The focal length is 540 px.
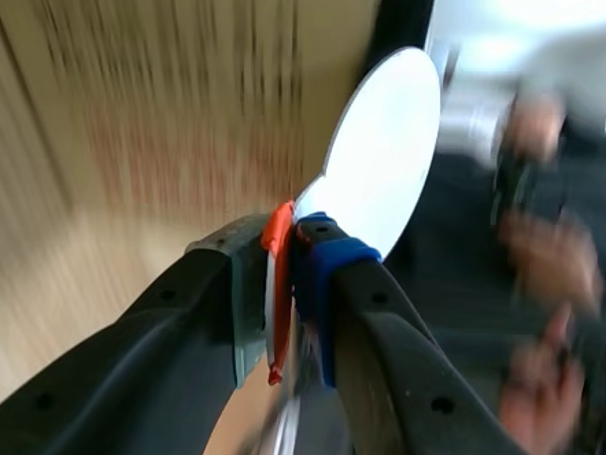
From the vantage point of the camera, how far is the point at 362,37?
0.119m

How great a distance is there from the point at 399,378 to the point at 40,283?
155 mm

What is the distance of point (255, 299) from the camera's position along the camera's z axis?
4.18 inches

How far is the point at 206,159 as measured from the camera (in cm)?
15.7

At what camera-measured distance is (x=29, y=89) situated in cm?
15.7

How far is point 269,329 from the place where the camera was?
0.344ft

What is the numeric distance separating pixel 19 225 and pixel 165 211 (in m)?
0.043

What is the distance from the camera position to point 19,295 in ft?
0.576

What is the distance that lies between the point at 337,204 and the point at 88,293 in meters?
0.121

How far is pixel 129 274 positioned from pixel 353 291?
0.180m

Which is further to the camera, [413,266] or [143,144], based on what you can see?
[413,266]

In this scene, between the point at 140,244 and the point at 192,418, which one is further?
the point at 140,244

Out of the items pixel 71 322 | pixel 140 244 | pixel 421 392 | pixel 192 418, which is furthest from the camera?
pixel 140 244

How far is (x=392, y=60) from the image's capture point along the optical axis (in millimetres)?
132

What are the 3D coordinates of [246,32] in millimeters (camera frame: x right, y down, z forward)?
(-13, -46, 127)

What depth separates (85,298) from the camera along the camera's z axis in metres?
0.212

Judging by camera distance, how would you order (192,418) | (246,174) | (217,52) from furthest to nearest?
(246,174) → (217,52) → (192,418)

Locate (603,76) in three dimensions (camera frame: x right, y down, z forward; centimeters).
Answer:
(140.3, -70.8, 238.9)

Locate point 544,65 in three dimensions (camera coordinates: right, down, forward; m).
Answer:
(1.155, -0.777, 2.471)

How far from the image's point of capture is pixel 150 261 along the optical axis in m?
0.260

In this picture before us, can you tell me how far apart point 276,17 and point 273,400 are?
0.585 meters

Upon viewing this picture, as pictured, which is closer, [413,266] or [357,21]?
[357,21]
